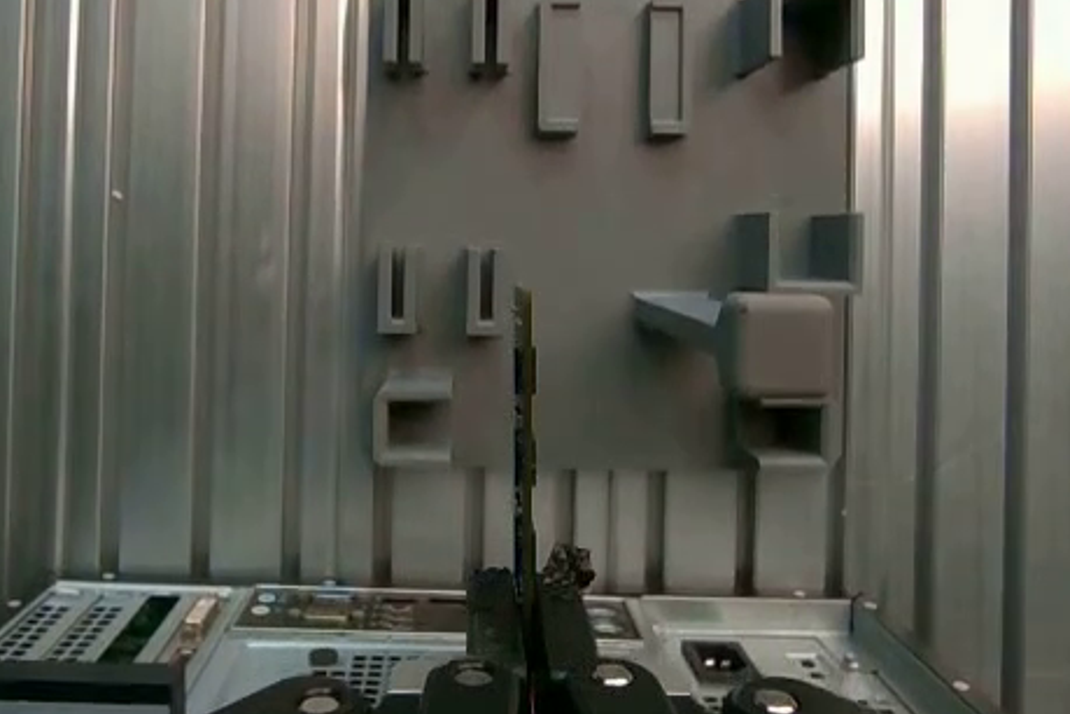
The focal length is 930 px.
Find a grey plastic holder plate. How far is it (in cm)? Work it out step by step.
Pixel: (588, 148)
Endpoints: (365, 213), (808, 222)
Apparent size = sqrt((808 - 365)^2 + (222 - 213)^2) = 443 px
Physical size ≈ 19.0 cm
Depth = focal length * physical size / apparent size = 930 * 19.0 / 443 = 39.9 cm
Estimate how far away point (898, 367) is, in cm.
40.2
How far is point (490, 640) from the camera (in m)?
0.133
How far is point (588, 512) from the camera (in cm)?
40.0
